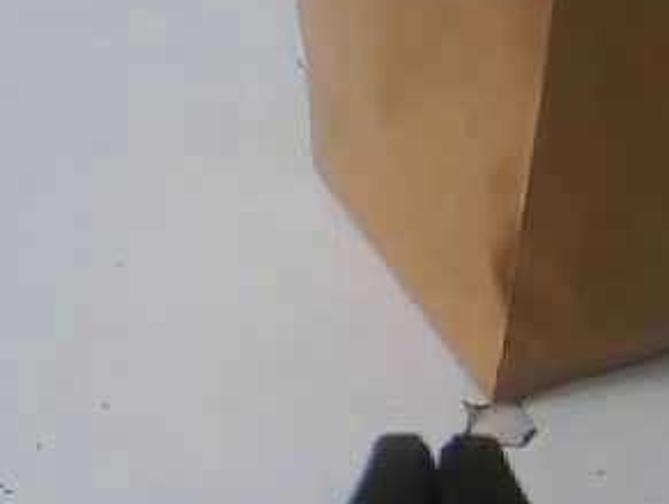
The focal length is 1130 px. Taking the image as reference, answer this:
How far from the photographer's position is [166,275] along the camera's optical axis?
0.39 meters

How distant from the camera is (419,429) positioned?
0.32 m

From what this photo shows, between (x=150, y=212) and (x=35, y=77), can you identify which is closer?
(x=150, y=212)

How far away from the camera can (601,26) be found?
233mm

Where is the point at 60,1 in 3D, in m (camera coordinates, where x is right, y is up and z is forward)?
(-0.136, 0.126, 0.576)

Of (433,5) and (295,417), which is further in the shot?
(295,417)

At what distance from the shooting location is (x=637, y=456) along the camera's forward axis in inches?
12.05

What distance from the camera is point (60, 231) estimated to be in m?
0.42

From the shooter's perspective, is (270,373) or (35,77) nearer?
(270,373)

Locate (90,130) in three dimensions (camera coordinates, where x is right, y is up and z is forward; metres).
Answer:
(-0.099, 0.050, 0.472)

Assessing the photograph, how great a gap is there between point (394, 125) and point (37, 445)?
13.6 centimetres

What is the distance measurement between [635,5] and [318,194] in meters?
0.20

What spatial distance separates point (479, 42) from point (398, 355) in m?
0.13

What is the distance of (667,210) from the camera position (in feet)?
0.92

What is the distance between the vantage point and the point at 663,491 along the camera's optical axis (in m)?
0.30

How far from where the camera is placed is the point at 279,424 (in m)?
0.33

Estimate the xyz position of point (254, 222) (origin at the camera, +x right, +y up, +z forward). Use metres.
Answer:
(-0.029, 0.011, 0.410)

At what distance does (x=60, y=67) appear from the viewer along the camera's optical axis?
1.704ft

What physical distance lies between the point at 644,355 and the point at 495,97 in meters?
0.12

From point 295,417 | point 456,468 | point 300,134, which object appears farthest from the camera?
point 300,134

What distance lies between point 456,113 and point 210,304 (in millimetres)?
136

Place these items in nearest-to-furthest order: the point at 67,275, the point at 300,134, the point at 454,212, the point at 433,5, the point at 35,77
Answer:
the point at 433,5 < the point at 454,212 < the point at 67,275 < the point at 300,134 < the point at 35,77

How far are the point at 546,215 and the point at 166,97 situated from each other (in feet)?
0.86
